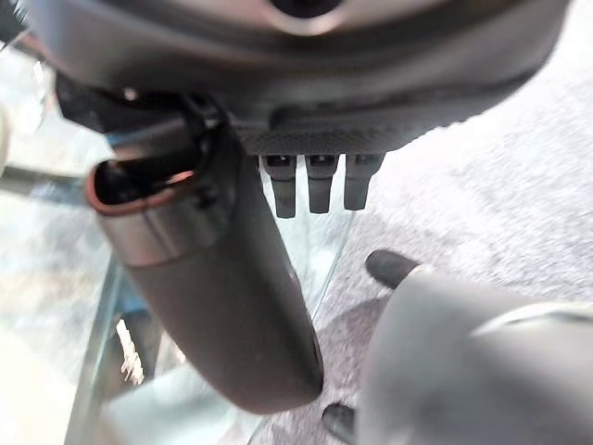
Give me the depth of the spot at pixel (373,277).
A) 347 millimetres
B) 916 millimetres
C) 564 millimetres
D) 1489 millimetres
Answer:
C) 564 millimetres
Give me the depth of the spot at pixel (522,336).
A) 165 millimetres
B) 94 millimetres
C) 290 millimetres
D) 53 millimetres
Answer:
A) 165 millimetres
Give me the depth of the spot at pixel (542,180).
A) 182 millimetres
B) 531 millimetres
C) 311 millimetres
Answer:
B) 531 millimetres
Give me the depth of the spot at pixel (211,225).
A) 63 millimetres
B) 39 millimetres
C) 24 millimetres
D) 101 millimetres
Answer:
A) 63 millimetres
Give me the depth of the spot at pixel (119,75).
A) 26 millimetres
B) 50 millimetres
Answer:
B) 50 millimetres
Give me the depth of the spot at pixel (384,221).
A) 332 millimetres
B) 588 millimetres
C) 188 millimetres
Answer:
B) 588 millimetres
